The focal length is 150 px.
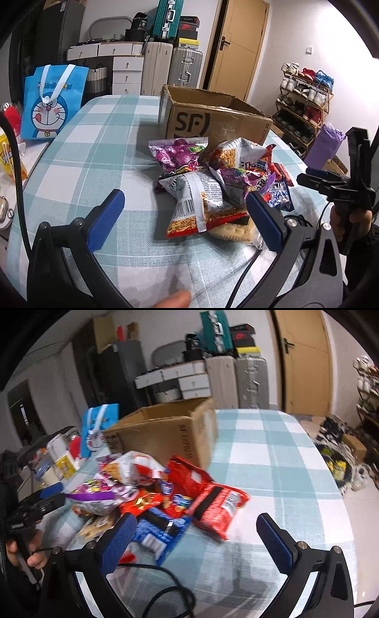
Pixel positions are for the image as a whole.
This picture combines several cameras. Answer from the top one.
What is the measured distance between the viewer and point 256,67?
2.442 metres

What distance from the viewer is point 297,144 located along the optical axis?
1630 millimetres

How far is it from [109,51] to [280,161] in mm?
2074

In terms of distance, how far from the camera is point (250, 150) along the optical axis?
0.776ft

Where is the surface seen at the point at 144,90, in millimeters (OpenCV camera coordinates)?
(-589, -831, 1939)

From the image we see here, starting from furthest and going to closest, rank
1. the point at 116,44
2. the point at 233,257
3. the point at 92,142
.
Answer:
the point at 116,44 → the point at 92,142 → the point at 233,257

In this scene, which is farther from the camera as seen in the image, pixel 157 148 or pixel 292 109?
pixel 292 109

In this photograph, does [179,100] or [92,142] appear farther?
[179,100]

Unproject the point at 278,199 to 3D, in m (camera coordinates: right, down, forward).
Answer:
(0.167, 0.092, 0.211)

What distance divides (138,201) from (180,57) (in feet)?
6.603

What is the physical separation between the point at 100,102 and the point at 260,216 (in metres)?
0.653

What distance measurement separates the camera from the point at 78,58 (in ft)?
4.045

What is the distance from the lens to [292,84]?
1519mm

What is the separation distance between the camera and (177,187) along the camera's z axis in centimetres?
19.8

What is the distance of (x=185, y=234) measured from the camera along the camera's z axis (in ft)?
0.491

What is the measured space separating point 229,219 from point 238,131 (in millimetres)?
182

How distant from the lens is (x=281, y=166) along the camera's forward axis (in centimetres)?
30.7

